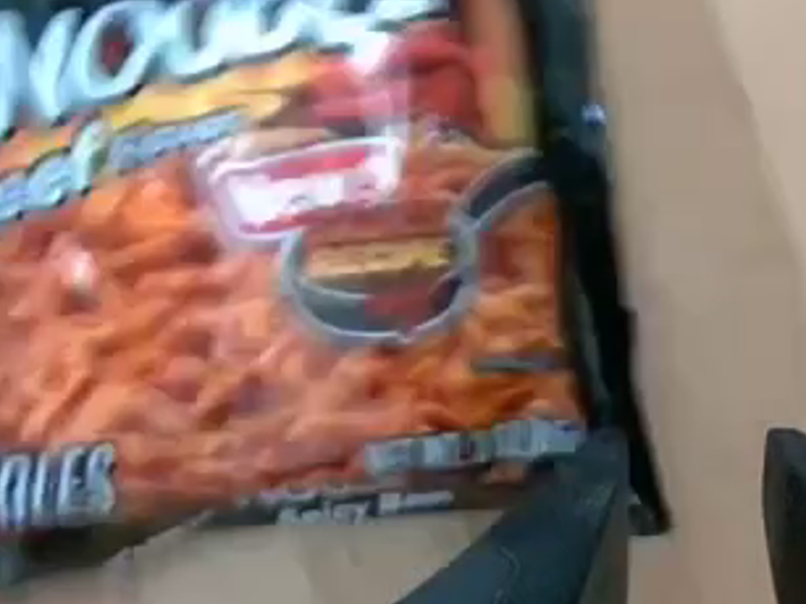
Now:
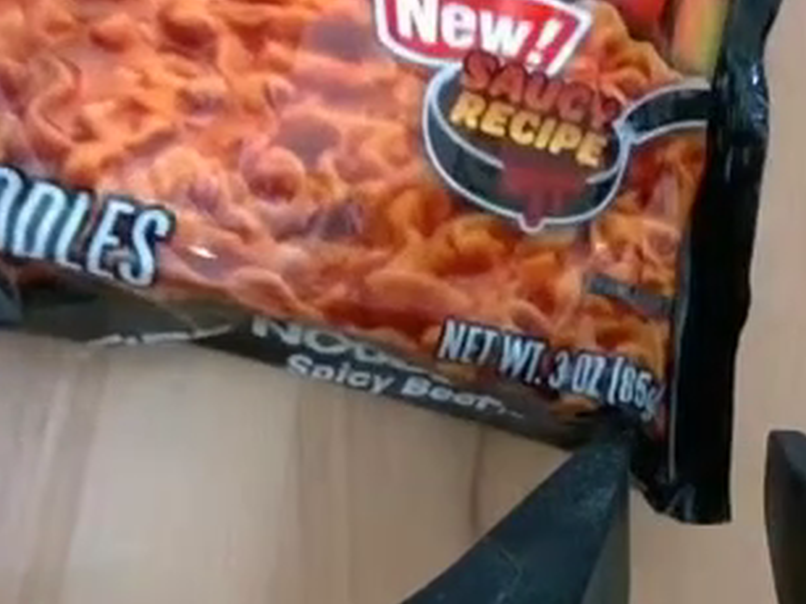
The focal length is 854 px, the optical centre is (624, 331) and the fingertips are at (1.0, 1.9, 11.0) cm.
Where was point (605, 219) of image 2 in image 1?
[474, 304]
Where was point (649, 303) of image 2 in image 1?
[542, 359]
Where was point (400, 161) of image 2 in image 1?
[278, 328]
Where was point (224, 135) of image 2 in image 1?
[134, 363]
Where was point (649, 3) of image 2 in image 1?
[450, 104]
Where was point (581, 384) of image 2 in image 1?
[505, 451]
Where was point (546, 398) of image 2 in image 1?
[481, 473]
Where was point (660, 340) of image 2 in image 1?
[562, 387]
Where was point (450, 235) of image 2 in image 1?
[342, 372]
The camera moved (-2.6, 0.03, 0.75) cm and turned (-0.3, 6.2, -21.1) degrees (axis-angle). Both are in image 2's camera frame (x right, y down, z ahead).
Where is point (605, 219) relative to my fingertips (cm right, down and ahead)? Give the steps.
In image 1: (474, 304)
Lens distortion: small
Corrected for the turn = (474, 304) rotated by (0.3, -6.2, 21.1) degrees = (400, 228)
Parallax in x = 400 − 605 = -205 px
Pixels from centre = 400 − 624 = -224 px
Depth = (focal length × move right − pixels from centre × move ahead) ÷ parallax = (854 × (-2.6) − (-224) × 0.75) ÷ (-205) = (-2220.4 − (-168)) ÷ (-205) = -2052.4 ÷ (-205) = 10.0 cm
Right of the camera = (x − centre x) × depth ÷ focal length = (605 − 624) × 10.0 ÷ 854 = -0.2 cm
Down from the camera = (y − centre y) × depth ÷ focal length = (219 − 331) × 10.0 ÷ 854 = -1.3 cm
From the fingertips = (right, down, depth) − fingertips = (-0.2, -1.3, 10.0) − (1.0, 1.9, 11.0) = (-1.2, -3.2, -1.0) cm
Would the fingertips close on that exact spot? no
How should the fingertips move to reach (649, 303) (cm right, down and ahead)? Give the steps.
In image 1: (542, 359)
Lens distortion: small
Corrected for the turn = (542, 359) rotated by (0.3, -6.2, 21.1) degrees = (446, 306)
Parallax in x = 446 − 649 = -203 px
Pixels from centre = 446 − 624 = -178 px
Depth = (focal length × move right − pixels from centre × move ahead) ÷ parallax = (854 × (-2.6) − (-178) × 0.75) ÷ (-203) = (-2220.4 − (-133.5)) ÷ (-203) = -2086.9 ÷ (-203) = 10.3 cm
Right of the camera = (x − centre x) × depth ÷ focal length = (649 − 624) × 10.3 ÷ 854 = 0.3 cm
Down from the camera = (y − centre y) × depth ÷ focal length = (303 − 331) × 10.3 ÷ 854 = -0.3 cm
From the fingertips = (right, down, depth) − fingertips = (0.3, -0.3, 10.3) − (1.0, 1.9, 11.0) = (-0.7, -2.2, -0.7) cm
Would the fingertips close on that exact spot? no
